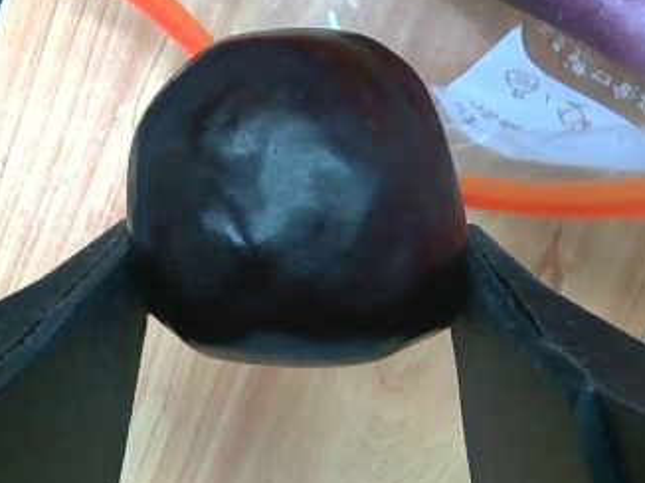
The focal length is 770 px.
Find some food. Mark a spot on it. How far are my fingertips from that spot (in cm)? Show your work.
Where the fingertips would meet: at (301, 242), depth ≈ 14.9 cm
Food: at (297, 226), depth ≈ 11.2 cm
Ahead = object depth − fingertip depth = 11.2 − 14.9 = -3.7 cm
Right of the fingertips ≈ 0.1 cm
Down from the fingertips ≈ -0.7 cm
Total distance = √(ahead² + right² + down²) = √((-3.7)² + 0.1² + (-0.7)²) = 3.8 cm
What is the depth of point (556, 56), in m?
0.238
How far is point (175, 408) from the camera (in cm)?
25.9
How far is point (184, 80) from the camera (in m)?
0.124
